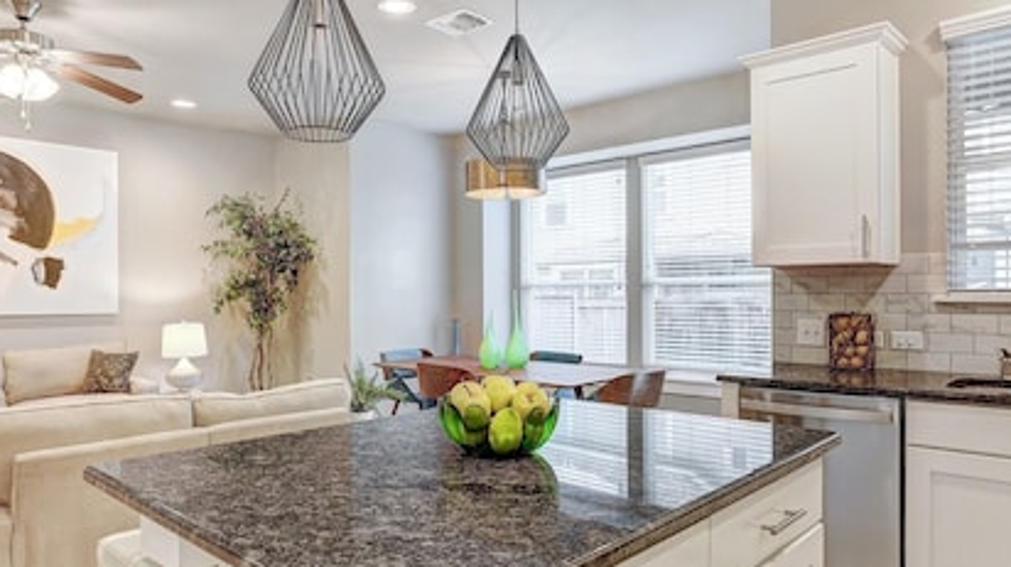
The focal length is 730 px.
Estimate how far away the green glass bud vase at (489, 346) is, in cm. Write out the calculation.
Opposite edges: (490, 315), (492, 371)
Physical size: about 32.0 cm
Size in pixels = sqrt((492 - 490)^2 + (371 - 315)^2) = 56 px
Distance from the camera = focal length * physical size / size in pixels = 730 * 32.0 / 56 = 417.1 cm
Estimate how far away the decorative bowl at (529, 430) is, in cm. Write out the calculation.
Opposite edges: (438, 419), (557, 425)
Physical size: about 25.6 cm
Size in pixels = sqrt((557 - 438)^2 + (425 - 419)^2) = 119 px
Distance from the camera = focal length * physical size / size in pixels = 730 * 25.6 / 119 = 157.0 cm
